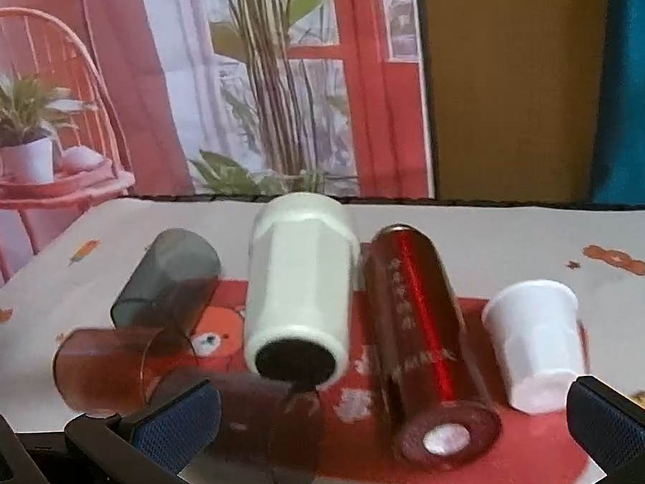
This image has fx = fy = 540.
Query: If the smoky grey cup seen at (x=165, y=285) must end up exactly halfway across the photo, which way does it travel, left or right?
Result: right
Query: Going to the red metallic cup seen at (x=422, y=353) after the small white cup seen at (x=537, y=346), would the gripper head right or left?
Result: left
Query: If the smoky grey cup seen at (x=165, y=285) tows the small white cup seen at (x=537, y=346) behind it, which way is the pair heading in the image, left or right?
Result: left
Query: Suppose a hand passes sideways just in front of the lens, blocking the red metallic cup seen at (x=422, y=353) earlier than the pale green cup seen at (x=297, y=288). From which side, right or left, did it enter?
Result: right
